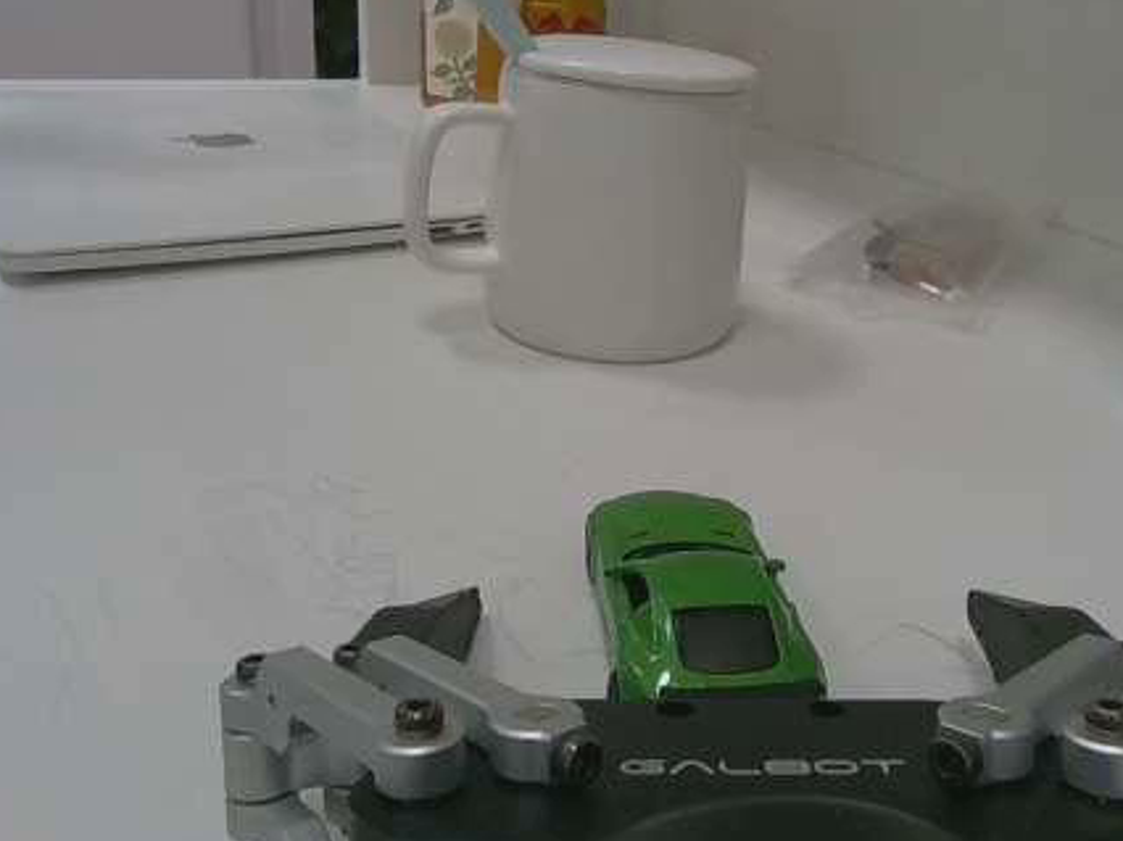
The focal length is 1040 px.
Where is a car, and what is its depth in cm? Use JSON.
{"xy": [694, 589], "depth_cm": 19.8}
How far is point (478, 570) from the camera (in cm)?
23.5
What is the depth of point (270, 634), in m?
0.208
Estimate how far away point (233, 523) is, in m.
0.242
